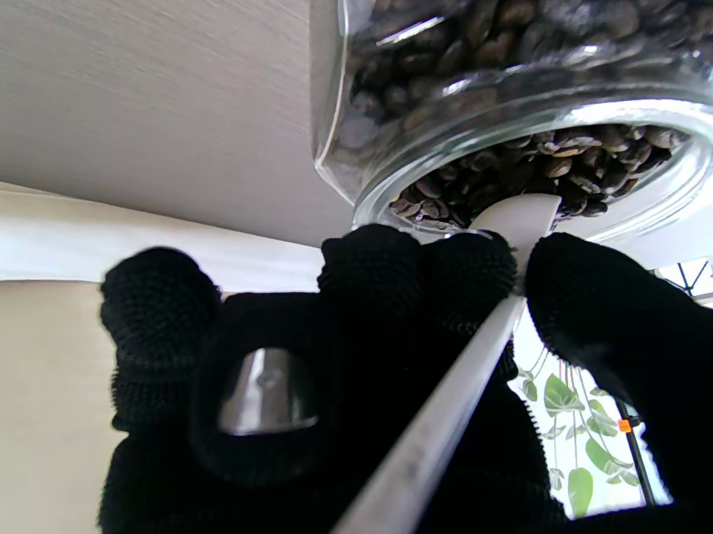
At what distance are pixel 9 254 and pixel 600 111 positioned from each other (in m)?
0.35

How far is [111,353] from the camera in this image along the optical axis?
11.84 inches

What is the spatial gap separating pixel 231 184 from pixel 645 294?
0.29 meters

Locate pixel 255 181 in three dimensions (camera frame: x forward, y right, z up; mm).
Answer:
(322, -81, 69)

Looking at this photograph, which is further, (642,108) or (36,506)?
(36,506)

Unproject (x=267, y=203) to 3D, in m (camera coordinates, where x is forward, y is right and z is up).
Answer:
(0.356, -0.079, 0.056)

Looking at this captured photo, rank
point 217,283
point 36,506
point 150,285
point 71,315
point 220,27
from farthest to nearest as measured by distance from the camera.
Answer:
point 217,283 → point 71,315 → point 36,506 → point 220,27 → point 150,285

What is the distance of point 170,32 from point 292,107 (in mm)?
78

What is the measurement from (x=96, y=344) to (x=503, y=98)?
1.048 feet

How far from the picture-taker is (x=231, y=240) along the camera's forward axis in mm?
390

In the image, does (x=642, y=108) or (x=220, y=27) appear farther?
(x=220, y=27)

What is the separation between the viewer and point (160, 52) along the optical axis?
0.21 meters

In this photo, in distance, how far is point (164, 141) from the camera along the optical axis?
26.8cm

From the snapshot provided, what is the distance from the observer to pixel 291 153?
0.968ft

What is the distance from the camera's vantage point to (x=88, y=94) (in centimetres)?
22.7

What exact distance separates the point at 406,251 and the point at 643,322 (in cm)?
5.0

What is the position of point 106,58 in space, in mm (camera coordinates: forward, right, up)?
(207, -131, 110)

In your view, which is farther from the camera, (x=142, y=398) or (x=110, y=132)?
(x=110, y=132)

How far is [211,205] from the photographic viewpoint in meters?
0.35

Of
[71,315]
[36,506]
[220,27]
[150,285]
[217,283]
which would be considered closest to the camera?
[150,285]

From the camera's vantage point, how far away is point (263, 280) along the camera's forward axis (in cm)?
40.2

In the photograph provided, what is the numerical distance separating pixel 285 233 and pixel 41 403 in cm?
24.0

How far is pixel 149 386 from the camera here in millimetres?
86
